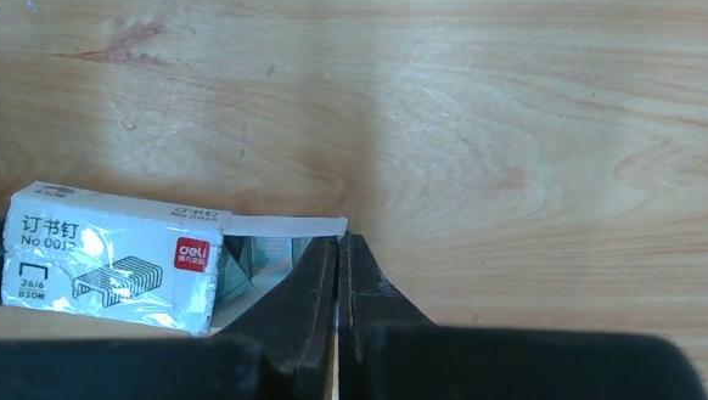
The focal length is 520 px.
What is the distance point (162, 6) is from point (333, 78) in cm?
4.8

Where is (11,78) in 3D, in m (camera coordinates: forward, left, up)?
(0.134, 0.092, 0.033)

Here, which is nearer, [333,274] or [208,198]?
[333,274]

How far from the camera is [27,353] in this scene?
1.33 inches

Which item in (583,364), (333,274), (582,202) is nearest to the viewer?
(583,364)

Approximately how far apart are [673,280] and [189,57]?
0.520ft

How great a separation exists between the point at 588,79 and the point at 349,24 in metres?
0.07

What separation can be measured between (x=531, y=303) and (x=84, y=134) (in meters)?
0.14

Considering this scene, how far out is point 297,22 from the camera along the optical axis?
135 mm

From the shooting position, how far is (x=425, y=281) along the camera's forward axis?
160 mm

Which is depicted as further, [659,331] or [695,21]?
[659,331]

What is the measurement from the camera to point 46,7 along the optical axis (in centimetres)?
13.0

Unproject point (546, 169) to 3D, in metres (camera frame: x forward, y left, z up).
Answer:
(0.151, -0.055, 0.009)

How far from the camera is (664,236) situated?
160 mm

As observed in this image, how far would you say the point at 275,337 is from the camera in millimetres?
79

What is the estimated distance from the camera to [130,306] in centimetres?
13.5

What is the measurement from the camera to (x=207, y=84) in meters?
0.14

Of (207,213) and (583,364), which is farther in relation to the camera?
(207,213)

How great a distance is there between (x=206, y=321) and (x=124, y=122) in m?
0.06

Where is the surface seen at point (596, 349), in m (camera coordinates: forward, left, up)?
(0.034, -0.016, -0.010)

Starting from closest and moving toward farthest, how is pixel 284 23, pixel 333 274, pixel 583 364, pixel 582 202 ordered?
pixel 583 364
pixel 333 274
pixel 284 23
pixel 582 202

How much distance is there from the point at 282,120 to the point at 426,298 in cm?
6.9

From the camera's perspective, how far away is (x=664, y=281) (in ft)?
0.54
